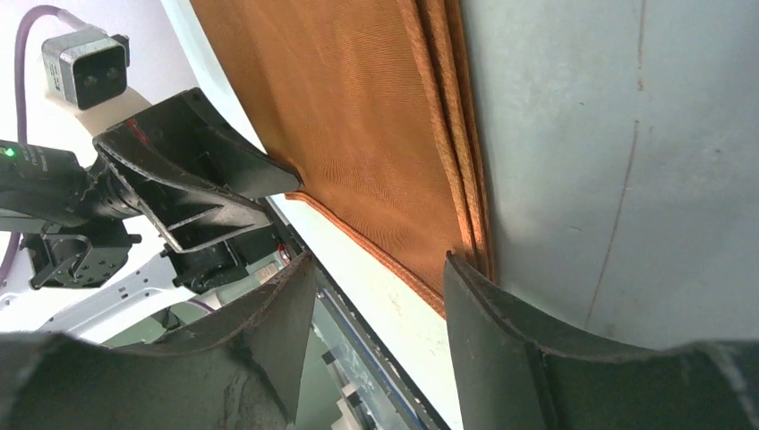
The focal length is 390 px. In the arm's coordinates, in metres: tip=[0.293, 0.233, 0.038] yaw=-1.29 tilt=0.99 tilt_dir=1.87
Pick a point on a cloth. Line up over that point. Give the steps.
Cloth: at (346, 69)
Spot straight below the gripper: (429, 230)
Offset right in the image ≈ -0.058 m
Offset up in the image ≈ 0.044 m
Image right, in the arm's axes = (cos(yaw), sin(yaw)) = (cos(-1.29), sin(-1.29)) = (0.277, -0.961)
Image up, in the arm's axes = (-sin(yaw), cos(yaw)) = (0.961, 0.277)
Move = offset right * image right + offset up * image up = -0.058 * (0.277, -0.961) + 0.044 * (0.961, 0.277) = (0.026, 0.068) m
Target = tip + move = (0.293, 0.233) + (0.026, 0.068) = (0.319, 0.301) m
Distance to move = sqrt(0.026^2 + 0.068^2) = 0.073 m
Already lined up (within 0.02 m)? 0.073 >= 0.02, so no
